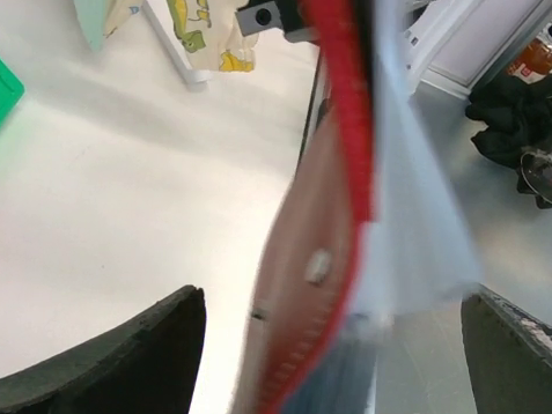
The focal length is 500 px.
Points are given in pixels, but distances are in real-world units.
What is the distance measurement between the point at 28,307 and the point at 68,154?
17.3cm

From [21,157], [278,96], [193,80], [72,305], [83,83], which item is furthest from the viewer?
[278,96]

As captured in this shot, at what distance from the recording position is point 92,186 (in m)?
0.551

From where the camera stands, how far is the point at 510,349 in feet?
0.318

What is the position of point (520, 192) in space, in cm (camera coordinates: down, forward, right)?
(-2.5, 79.1, 40.6)

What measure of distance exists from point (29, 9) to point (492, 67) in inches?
27.92

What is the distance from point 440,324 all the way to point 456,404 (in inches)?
3.80

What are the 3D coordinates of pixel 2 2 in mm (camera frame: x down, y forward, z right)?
(-243, 648, -322)

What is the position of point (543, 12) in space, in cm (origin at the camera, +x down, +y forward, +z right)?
(-31.4, 76.7, 42.9)

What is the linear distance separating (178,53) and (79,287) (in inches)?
13.28

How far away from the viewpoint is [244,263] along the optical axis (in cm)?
56.0

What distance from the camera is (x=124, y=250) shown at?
52.4 cm

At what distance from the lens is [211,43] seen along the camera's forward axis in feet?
1.663

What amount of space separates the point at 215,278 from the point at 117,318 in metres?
0.105

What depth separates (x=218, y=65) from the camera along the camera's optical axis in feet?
1.720

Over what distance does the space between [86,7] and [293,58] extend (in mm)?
307

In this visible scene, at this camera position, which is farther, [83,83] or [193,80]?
[193,80]

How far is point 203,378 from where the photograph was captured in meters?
0.478

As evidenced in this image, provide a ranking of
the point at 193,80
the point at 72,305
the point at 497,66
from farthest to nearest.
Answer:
the point at 497,66, the point at 193,80, the point at 72,305

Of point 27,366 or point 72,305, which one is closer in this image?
point 27,366

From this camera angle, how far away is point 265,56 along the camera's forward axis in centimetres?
75.9

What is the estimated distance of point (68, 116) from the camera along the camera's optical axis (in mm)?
590

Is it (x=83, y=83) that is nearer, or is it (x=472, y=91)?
(x=83, y=83)
